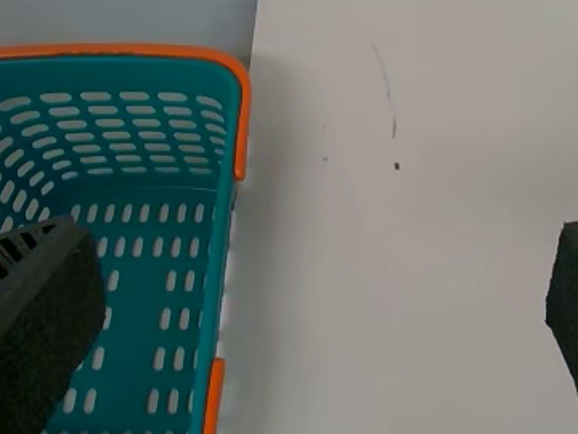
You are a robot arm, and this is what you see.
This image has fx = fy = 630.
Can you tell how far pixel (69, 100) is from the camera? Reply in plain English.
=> Pixel (69, 100) appears at a camera distance of 54.3 cm.
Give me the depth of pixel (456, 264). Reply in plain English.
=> Pixel (456, 264) appears at a camera distance of 45.8 cm.
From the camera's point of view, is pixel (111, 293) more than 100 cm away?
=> No.
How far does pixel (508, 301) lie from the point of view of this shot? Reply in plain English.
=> From the lens, pixel (508, 301) is about 44.2 cm away.
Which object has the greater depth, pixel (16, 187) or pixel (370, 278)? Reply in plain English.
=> Seen from the camera, of pixel (16, 187) and pixel (370, 278) the further one is pixel (16, 187).
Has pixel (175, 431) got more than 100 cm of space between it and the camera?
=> No.
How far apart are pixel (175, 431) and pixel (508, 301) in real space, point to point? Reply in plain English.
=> From pixel (175, 431) to pixel (508, 301) it is 29.0 cm.
